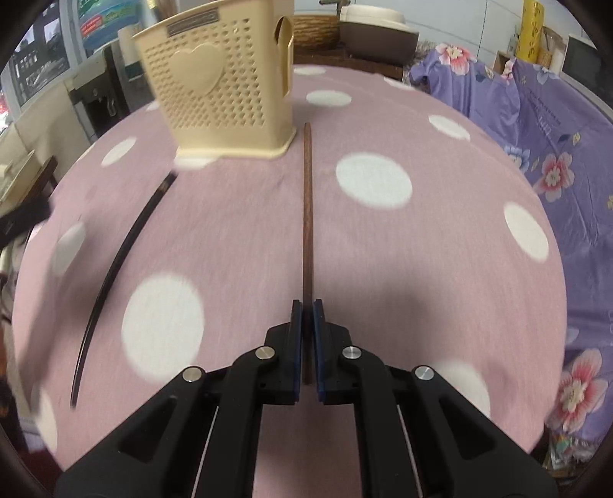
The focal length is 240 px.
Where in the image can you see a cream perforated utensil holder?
[226,84]

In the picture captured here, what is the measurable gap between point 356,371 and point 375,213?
127mm

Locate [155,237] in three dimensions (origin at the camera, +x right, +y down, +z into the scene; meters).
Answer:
(-0.122, -0.008, 0.163)

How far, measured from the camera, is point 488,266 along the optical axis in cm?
14.2

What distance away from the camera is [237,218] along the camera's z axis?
17.0 centimetres

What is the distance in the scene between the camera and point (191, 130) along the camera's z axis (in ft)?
0.65

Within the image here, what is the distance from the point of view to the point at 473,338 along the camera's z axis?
114 mm

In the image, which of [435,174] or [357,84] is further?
[357,84]

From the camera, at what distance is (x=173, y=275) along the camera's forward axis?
14.4 centimetres

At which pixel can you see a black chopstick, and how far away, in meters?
(115, 264), 0.145 meters

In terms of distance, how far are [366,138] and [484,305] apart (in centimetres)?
20.1

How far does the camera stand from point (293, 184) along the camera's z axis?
0.621ft

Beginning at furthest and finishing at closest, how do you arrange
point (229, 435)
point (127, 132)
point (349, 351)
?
1. point (127, 132)
2. point (349, 351)
3. point (229, 435)

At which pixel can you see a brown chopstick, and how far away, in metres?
(307,215), 0.169 metres

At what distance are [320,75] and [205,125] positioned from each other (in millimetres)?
316

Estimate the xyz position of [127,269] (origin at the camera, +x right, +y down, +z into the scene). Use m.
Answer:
(-0.142, 0.017, 0.147)

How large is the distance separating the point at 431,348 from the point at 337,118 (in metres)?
0.26

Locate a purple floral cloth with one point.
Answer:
(536, 126)

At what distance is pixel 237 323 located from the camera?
127mm

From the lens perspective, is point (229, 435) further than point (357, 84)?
No

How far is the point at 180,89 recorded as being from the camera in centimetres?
15.5
